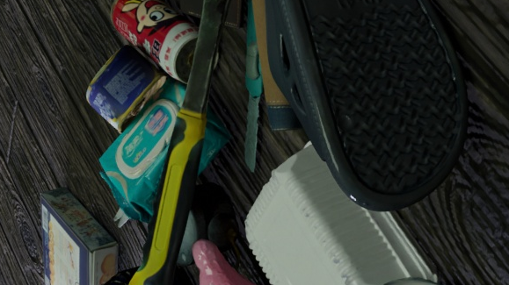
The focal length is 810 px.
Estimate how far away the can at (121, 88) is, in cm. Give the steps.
Opposite edges: (148, 59), (98, 114)
Real size ≈ 7.7 cm
Apparent size = sqrt((148 - 98)^2 + (114 - 59)^2) = 74 px
Depth = focal length * real size / apparent size = 810 * 7.7 / 74 = 84.3 cm
